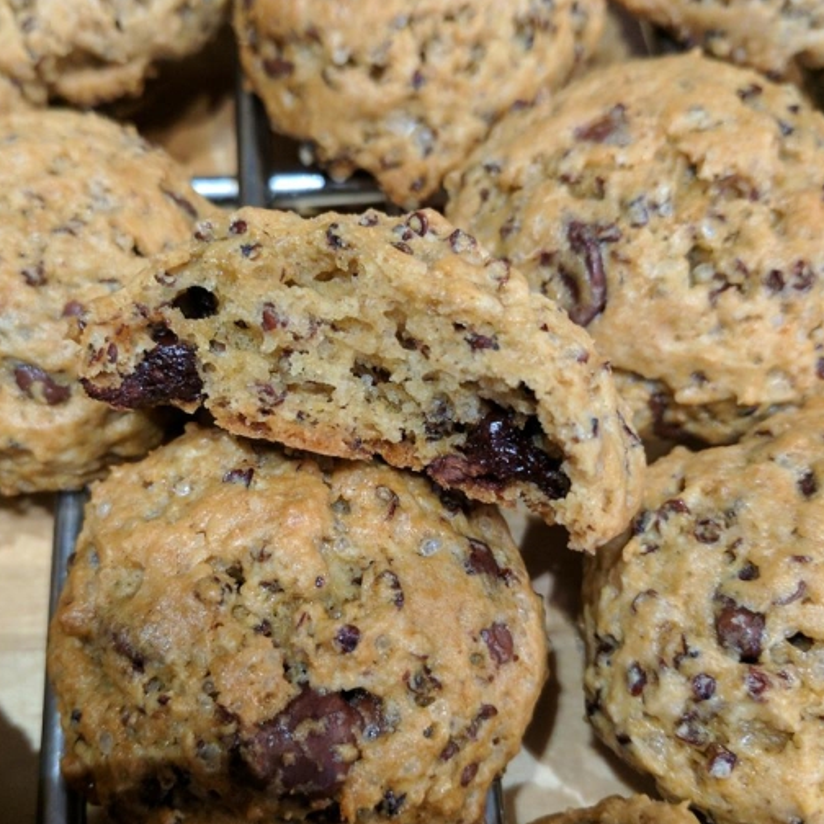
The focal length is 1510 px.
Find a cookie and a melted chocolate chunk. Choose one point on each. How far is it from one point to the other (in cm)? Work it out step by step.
Cookie: pixel (376, 357), depth ≈ 16.4 cm
Melted chocolate chunk: pixel (502, 458), depth ≈ 16.6 cm
Gap in the image plane ≈ 1.8 cm
Depth gap = 16.6 − 16.4 = 0.2 cm
Distance = √(gap in the image plane² + depth gap²) = √(1.8² + 0.2²) = 1.8 cm
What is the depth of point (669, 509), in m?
0.180
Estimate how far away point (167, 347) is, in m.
0.168
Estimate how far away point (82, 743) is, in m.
0.172
